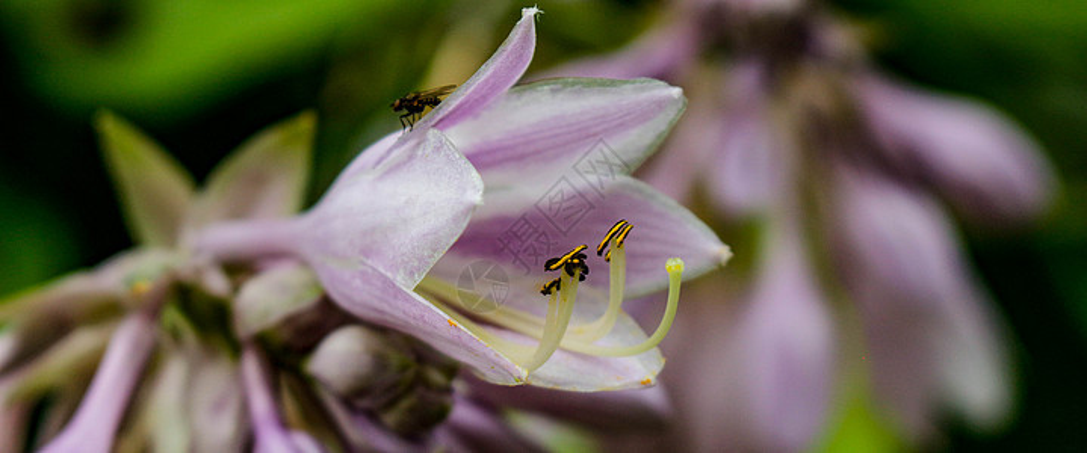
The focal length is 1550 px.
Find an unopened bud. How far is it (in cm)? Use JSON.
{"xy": [363, 366], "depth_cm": 12.2}
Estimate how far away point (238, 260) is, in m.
0.137
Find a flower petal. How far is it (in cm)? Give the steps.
Position in the image: (588, 228)
Endpoints: (464, 231), (727, 246)
Apparent span = sqrt((727 - 464)**2 + (246 - 231)**2) = 263 px
True span ~ 2.0 cm
Depth = focal length * true span / apparent span = 1550 * 2.0 / 263 = 11.8 cm
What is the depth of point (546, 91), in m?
0.114
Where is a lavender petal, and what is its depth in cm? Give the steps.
Position in the image: (567, 127)
Endpoints: (461, 148), (685, 103)
Apparent span = sqrt((685 - 461)**2 + (148 - 103)**2) = 228 px
True span ~ 1.7 cm
Depth = focal length * true span / apparent span = 1550 * 1.7 / 228 = 11.6 cm
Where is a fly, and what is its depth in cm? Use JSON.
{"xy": [419, 103], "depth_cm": 11.8}
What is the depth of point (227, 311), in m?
0.133
